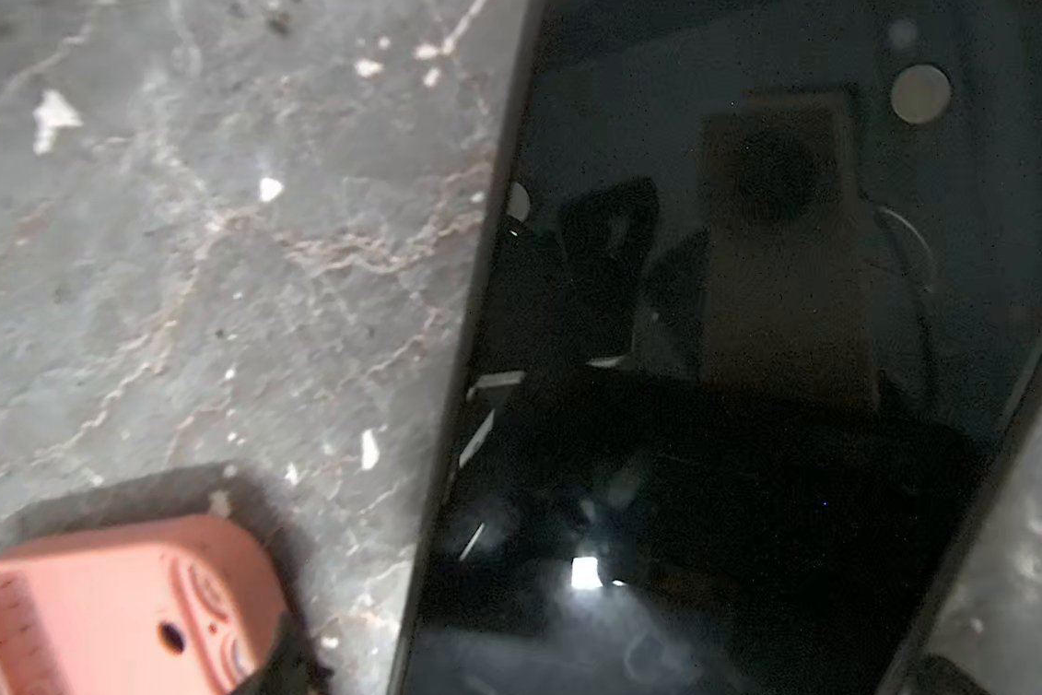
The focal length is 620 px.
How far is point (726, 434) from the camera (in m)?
0.09
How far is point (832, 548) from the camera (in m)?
0.09
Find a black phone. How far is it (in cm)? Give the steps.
Position in the image: (772, 350)
Endpoints: (463, 347), (1006, 468)
Span in the image = √((1006 - 463)² + (468 - 347)²) = 556 px
Physical span ≈ 8.3 cm
Depth = focal length · physical span / span in the image = 620 · 8.3 / 556 = 9.3 cm
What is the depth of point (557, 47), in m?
0.09
